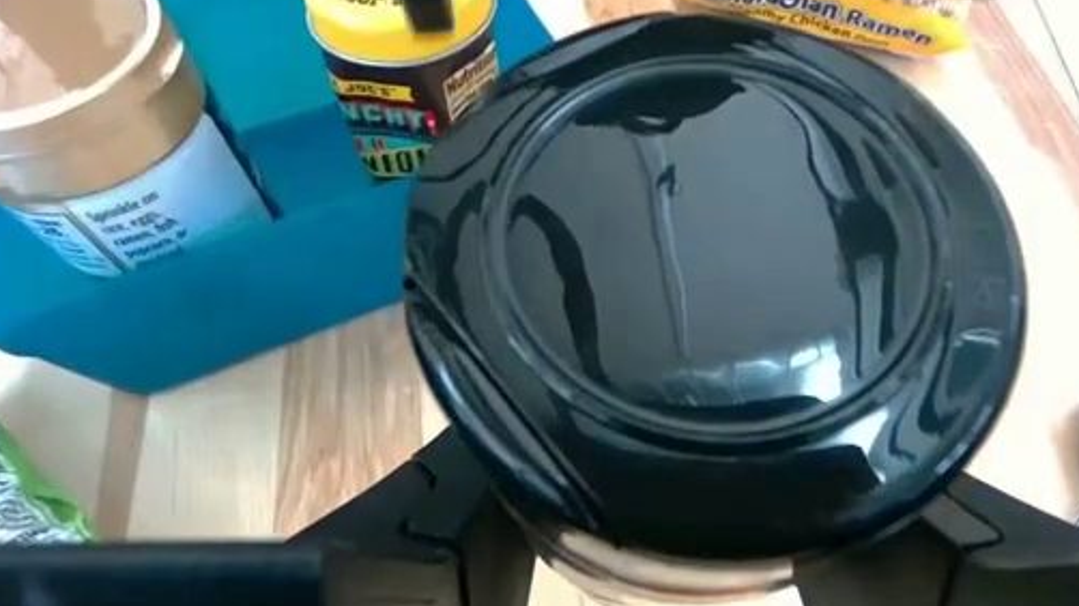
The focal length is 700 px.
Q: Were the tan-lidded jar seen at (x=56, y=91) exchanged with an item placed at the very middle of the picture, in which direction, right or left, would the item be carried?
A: Left
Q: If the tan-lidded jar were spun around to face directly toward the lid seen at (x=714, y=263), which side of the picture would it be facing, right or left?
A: Right
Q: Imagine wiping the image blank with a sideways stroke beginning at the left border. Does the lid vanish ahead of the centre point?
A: No
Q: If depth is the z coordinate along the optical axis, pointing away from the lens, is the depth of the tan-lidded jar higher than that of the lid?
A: Yes
